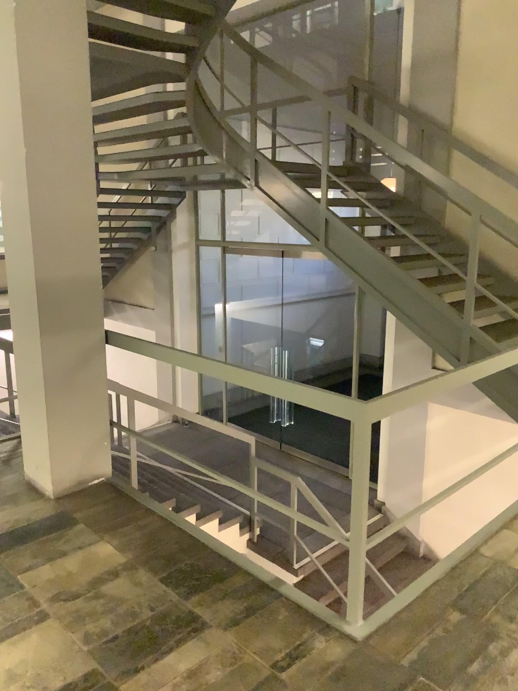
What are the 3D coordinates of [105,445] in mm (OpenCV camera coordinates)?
(-912, 642, 3416)

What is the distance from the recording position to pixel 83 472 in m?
3.30

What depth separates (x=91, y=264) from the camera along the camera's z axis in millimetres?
3107

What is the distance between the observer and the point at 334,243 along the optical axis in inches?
183

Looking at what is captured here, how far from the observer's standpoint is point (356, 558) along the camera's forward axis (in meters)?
2.12

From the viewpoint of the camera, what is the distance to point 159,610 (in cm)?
226

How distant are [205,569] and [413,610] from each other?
88 centimetres

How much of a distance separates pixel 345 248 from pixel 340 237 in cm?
11

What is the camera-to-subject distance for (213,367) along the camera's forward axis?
2627mm

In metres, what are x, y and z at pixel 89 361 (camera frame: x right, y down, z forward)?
(-0.94, 0.13, 3.20)

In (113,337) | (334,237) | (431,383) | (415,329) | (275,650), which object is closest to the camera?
(275,650)

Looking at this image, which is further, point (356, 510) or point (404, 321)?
point (404, 321)

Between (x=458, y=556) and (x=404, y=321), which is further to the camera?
(x=404, y=321)

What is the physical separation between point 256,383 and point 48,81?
1.84m

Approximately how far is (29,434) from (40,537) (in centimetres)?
75

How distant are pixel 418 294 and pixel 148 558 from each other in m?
2.70

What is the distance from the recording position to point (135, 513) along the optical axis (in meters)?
3.01

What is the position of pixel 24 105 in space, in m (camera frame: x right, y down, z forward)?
(-1.17, -1.17, 2.87)

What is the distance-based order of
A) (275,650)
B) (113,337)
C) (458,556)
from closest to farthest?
(275,650)
(458,556)
(113,337)

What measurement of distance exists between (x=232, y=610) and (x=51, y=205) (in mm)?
2126

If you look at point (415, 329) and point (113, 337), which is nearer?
point (113, 337)

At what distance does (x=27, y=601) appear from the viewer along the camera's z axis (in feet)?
7.57

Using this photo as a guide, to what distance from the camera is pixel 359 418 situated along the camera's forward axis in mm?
2061
